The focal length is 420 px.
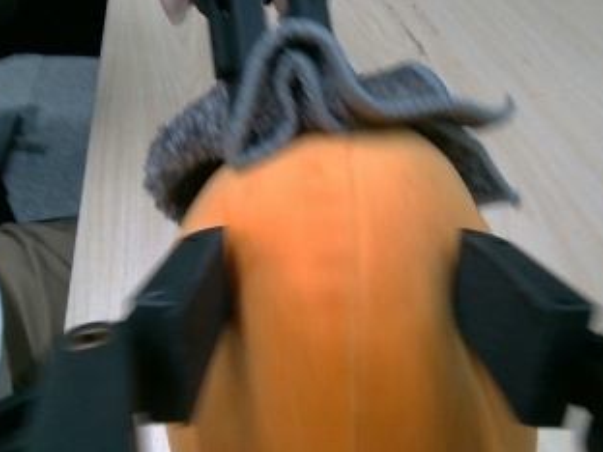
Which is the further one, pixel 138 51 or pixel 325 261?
pixel 138 51

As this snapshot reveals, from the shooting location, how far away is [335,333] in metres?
0.08

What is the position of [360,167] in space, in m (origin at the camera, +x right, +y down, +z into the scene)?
(0.013, -0.013, 0.091)

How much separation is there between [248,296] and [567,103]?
327 mm

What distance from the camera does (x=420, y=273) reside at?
0.279 ft

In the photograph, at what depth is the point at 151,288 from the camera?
0.231 ft

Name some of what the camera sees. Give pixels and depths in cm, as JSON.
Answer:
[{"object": "cloth", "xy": [306, 82], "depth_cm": 11.1}]

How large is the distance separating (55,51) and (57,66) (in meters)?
0.28

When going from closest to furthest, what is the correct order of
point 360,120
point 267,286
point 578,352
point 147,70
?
1. point 578,352
2. point 267,286
3. point 360,120
4. point 147,70

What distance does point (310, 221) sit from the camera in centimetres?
8.6

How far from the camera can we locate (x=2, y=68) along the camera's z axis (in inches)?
58.28

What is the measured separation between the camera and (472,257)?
0.277 ft

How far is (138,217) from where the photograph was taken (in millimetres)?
243

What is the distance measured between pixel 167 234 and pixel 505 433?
19.5cm

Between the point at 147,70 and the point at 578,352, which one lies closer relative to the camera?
the point at 578,352

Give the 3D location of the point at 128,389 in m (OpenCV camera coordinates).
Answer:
(-0.023, 0.021, 0.054)

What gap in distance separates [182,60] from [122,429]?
34.3 cm

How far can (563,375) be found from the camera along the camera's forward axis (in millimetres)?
66
